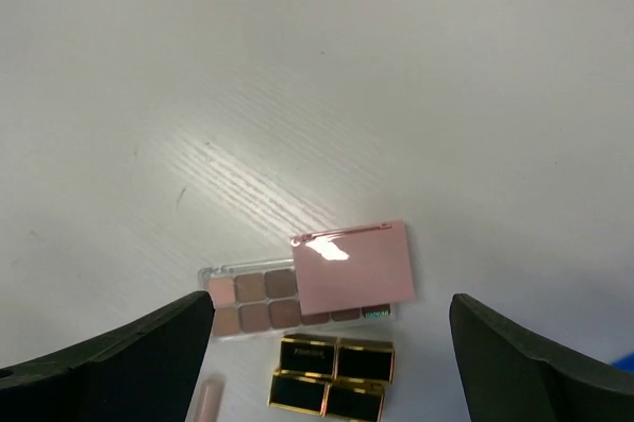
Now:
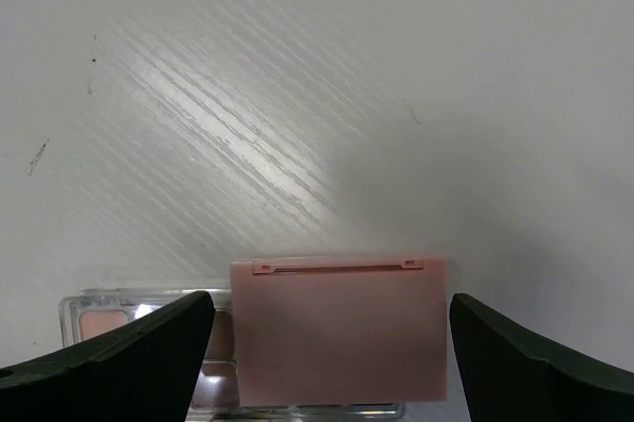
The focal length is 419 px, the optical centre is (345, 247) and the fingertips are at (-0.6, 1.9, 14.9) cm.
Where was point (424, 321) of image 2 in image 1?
[397, 255]
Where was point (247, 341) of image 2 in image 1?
[303, 279]
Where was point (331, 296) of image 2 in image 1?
[344, 247]
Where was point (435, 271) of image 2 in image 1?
[399, 227]
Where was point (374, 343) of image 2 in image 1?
[371, 270]
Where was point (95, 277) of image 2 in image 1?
[216, 257]
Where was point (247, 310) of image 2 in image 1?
[301, 263]
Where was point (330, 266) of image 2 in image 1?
[342, 232]
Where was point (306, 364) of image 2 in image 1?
[335, 286]
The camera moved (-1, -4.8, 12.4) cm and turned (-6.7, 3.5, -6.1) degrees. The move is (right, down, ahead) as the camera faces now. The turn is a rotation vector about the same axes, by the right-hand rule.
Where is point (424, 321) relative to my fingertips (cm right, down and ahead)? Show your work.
In image 1: (397, 255)
Lens distortion: small
Without the rotation = (397, 255) rotated by (6.7, -3.5, 6.1) degrees = (373, 210)
Parallax in y = 210 − 321 = -111 px
Pixels from centre = 210 − 247 = -37 px
Depth = (focal length × move down − pixels from centre × move ahead) ÷ parallax = (419 × (-4.8) − (-37) × 12.4) ÷ (-111) = (-2011.2 − (-458.8)) ÷ (-111) = -1552.4 ÷ (-111) = 14.0 cm
Right of the camera = (x − centre x) × depth ÷ focal length = (424 − 345) × 14.0 ÷ 419 = 2.6 cm
Down from the camera = (y − centre y) × depth ÷ focal length = (321 − 247) × 14.0 ÷ 419 = 2.5 cm
Offset = (right, down, depth) − fingertips = (2.6, 2.5, 14.0) − (-0.6, 1.9, 14.9) = (3.2, 0.6, -0.9) cm
If I closed now, would that point be between the fingertips? maybe
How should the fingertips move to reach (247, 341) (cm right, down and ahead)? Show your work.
In image 1: (303, 279)
Lens distortion: small
Without the rotation = (303, 279) rotated by (6.7, -3.5, 6.1) degrees = (276, 224)
Parallax in y = 224 − 341 = -117 px
Pixels from centre = 224 − 247 = -23 px
Depth = (focal length × move down − pixels from centre × move ahead) ÷ parallax = (419 × (-4.8) − (-23) × 12.4) ÷ (-117) = (-2011.2 − (-285.2)) ÷ (-117) = -1726 ÷ (-117) = 14.8 cm
Right of the camera = (x − centre x) × depth ÷ focal length = (247 − 345) × 14.8 ÷ 419 = -3.5 cm
Down from the camera = (y − centre y) × depth ÷ focal length = (341 − 247) × 14.8 ÷ 419 = 3.3 cm
Offset = (right, down, depth) − fingertips = (-3.5, 3.3, 14.8) − (-0.6, 1.9, 14.9) = (-2.9, 1.4, -0.1) cm
If I closed now, would that point be between the fingertips? maybe
